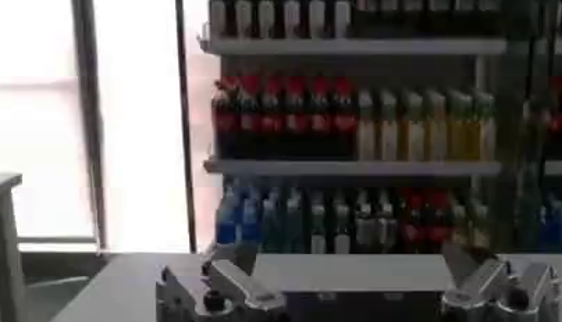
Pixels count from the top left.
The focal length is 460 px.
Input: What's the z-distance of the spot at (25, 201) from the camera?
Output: 2.31 meters
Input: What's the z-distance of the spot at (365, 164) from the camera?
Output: 1.35 meters
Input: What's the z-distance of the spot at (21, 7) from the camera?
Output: 2.06 meters
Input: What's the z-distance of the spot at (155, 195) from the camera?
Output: 2.20 meters
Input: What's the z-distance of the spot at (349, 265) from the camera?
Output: 0.61 meters
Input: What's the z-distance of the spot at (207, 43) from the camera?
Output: 1.36 meters
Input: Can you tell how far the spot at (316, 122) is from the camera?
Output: 1.36 meters
